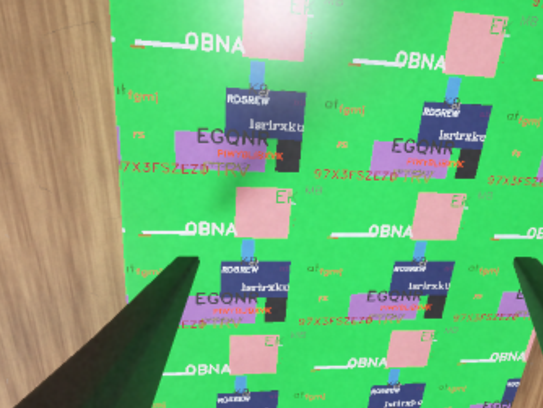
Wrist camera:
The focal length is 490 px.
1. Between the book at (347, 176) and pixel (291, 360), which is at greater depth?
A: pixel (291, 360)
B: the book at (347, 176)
A
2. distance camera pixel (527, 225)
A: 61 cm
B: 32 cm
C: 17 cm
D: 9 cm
C
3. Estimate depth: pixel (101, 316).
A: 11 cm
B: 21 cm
B
